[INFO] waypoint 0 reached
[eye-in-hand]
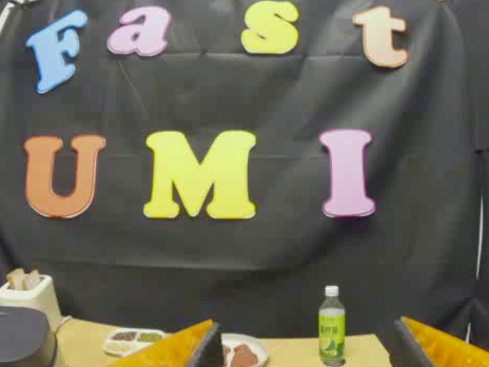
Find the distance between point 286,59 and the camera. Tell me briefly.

The depth at point 286,59 is 1.067m.

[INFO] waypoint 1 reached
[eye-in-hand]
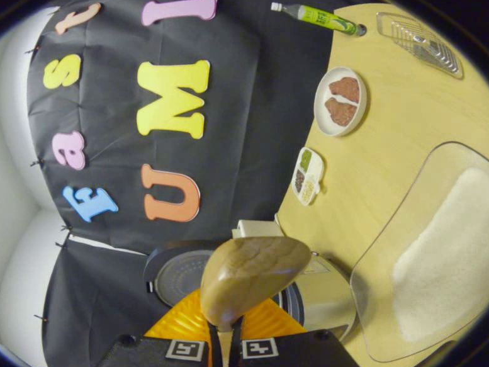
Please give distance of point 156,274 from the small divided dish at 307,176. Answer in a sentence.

The direct distance between point 156,274 and the small divided dish at 307,176 works out to 0.526m.

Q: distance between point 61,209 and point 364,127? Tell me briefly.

Taking depth into account, point 61,209 and point 364,127 are 1.523m apart.

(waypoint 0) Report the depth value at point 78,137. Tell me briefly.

From the lens, point 78,137 is about 1.055m away.

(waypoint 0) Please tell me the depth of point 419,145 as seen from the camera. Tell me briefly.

Point 419,145 appears at a camera distance of 0.997m.

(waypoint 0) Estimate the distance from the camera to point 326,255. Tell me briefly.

The depth of point 326,255 is 1.018m.

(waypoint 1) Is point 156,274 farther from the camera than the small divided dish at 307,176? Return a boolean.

false

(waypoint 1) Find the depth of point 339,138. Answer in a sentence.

Seen from the camera, point 339,138 lies at a depth of 0.496m.

